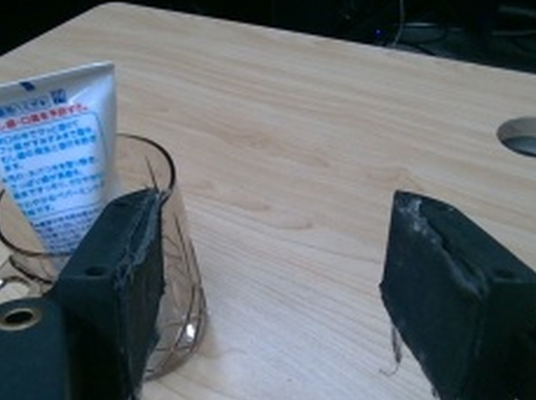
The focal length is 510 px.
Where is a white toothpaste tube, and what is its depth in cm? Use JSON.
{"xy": [36, 125], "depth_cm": 17.8}
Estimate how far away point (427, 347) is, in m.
0.085
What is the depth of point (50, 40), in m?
0.597
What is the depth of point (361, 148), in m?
0.367
